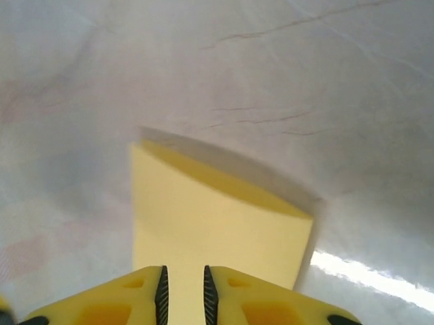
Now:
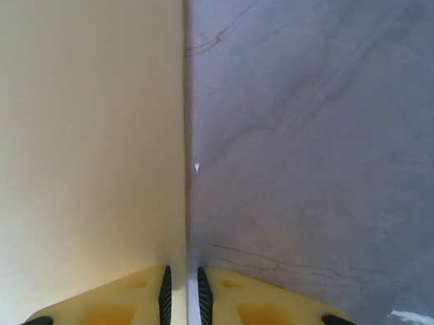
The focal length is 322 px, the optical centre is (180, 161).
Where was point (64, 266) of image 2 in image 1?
out of view
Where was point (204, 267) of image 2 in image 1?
on the gripper
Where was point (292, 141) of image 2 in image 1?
out of view
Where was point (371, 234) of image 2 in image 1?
out of view
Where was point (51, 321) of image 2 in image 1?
on the gripper
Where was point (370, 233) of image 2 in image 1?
out of view
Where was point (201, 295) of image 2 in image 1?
on the gripper
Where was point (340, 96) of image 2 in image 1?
out of view
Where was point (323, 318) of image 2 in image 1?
on the gripper
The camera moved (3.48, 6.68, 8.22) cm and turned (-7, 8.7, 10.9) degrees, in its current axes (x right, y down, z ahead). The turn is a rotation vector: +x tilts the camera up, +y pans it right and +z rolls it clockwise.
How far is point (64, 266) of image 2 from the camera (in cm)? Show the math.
In image 1: out of view, so can't triangulate
Depth ~ 13.6 cm
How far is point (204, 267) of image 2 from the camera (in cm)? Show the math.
In image 1: it moves with the camera, so can't triangulate
Depth ~ 8.9 cm
